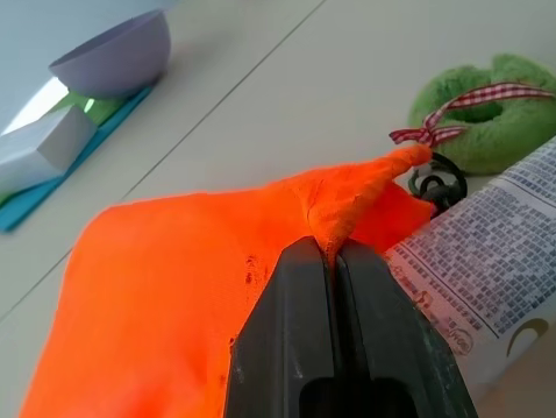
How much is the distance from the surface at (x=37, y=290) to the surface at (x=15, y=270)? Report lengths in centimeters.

That's roughly 5.5 cm.

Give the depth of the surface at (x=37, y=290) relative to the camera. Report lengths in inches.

About 11.5 in from the camera.

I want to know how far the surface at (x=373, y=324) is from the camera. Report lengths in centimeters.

Depth: 6.6 cm.

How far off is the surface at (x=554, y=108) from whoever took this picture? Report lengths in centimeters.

Approximately 16.6 cm.

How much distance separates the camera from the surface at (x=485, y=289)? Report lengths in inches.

About 4.4 in from the camera.

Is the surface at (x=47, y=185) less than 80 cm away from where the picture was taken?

Yep

